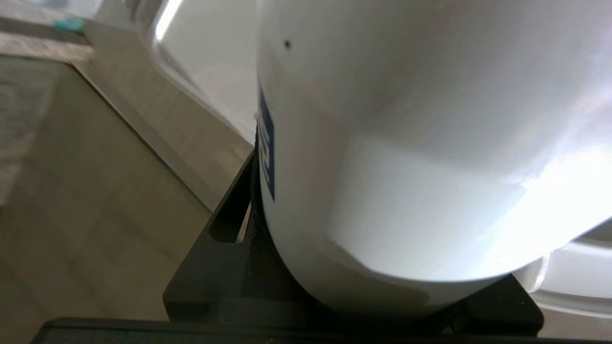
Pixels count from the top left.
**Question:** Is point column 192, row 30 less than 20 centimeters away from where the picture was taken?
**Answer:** No.

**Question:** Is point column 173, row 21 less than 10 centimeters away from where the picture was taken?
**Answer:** No.

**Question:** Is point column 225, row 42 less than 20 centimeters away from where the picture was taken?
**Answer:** No.

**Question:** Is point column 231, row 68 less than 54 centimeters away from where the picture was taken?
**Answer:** Yes.

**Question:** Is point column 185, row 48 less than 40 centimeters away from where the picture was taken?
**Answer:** Yes.

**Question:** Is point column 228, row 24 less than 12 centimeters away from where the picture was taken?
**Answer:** No.

